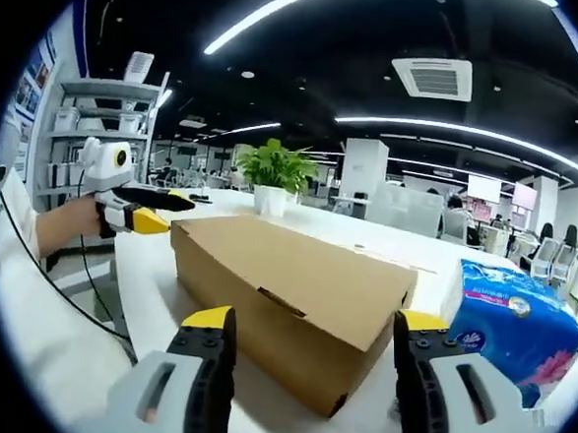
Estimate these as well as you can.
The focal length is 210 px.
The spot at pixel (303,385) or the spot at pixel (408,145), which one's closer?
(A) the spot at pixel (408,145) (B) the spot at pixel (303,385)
B
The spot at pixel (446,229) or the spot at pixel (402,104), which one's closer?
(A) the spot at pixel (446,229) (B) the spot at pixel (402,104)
A
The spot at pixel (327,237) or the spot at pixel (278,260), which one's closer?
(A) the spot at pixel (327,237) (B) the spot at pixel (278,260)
B
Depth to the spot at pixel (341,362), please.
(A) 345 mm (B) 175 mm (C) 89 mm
C
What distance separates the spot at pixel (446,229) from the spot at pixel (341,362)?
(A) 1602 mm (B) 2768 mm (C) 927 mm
B
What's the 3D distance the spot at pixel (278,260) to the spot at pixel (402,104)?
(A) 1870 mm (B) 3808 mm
B
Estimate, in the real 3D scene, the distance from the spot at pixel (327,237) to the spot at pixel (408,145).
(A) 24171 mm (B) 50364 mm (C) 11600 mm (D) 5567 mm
D
